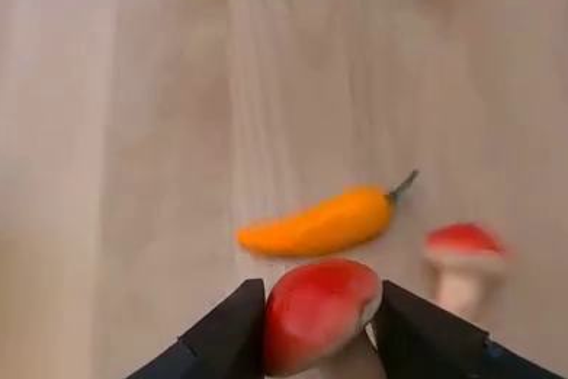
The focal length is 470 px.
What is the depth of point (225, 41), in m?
0.192
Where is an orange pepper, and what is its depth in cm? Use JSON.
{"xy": [349, 218], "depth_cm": 15.3}
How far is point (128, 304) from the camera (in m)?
0.158
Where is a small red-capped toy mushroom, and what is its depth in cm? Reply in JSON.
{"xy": [465, 253], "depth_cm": 13.8}
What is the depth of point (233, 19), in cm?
19.5
